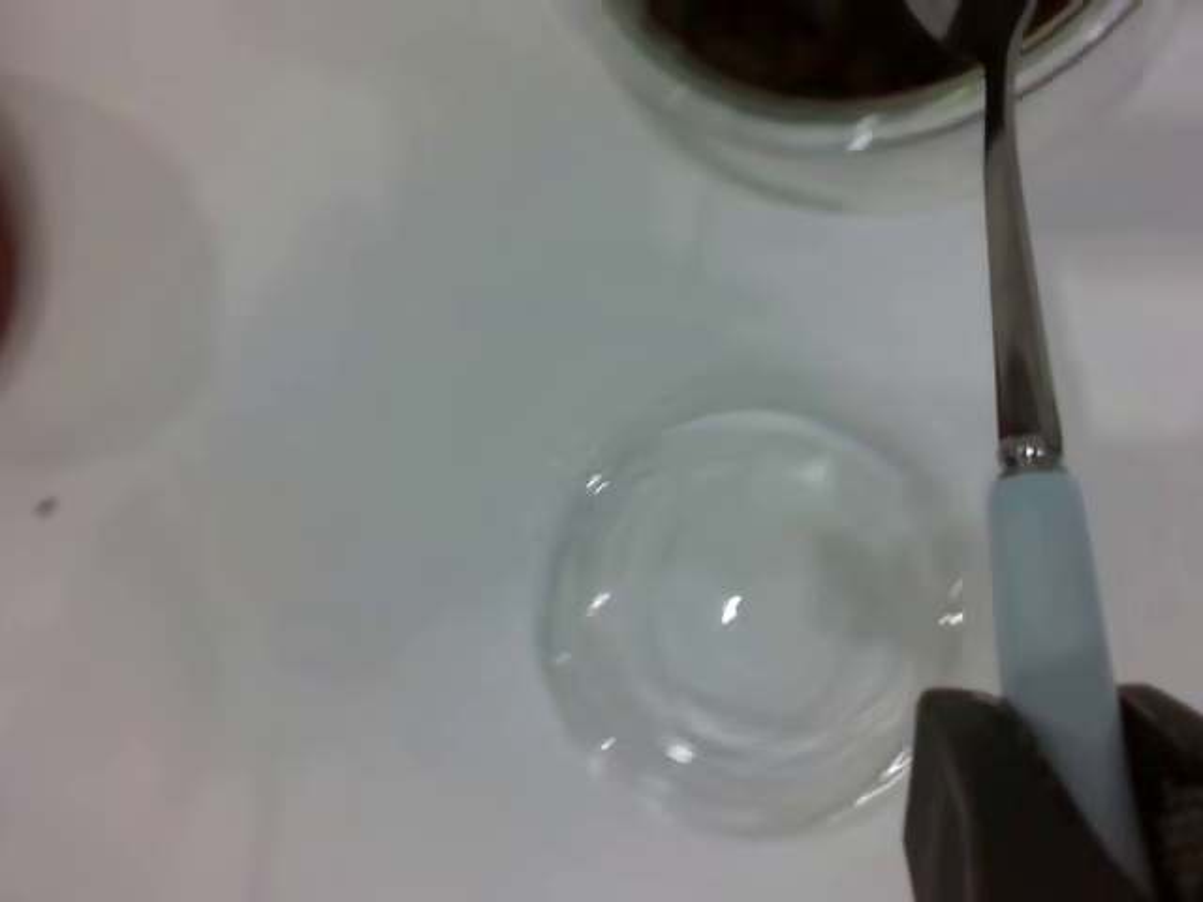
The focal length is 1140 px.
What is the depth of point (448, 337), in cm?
25.3
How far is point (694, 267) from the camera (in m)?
0.24
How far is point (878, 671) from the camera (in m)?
0.24
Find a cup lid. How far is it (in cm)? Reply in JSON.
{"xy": [754, 622], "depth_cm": 24.3}
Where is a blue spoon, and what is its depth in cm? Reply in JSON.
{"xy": [1051, 602], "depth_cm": 9.8}
